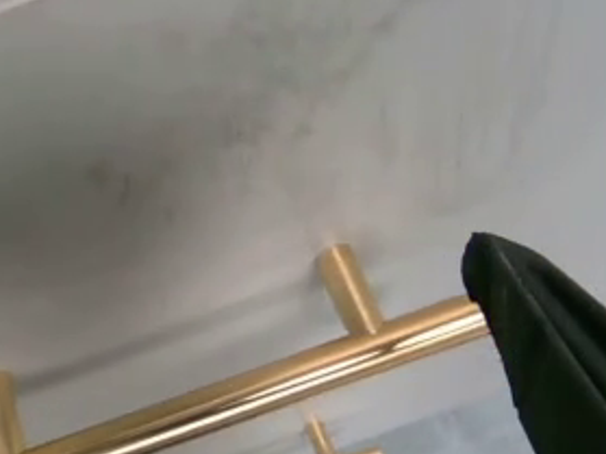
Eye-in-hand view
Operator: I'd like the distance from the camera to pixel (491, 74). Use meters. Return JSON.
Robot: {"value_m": 0.160}
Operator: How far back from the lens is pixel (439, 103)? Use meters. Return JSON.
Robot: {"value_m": 0.161}
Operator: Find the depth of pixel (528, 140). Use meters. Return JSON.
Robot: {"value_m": 0.186}
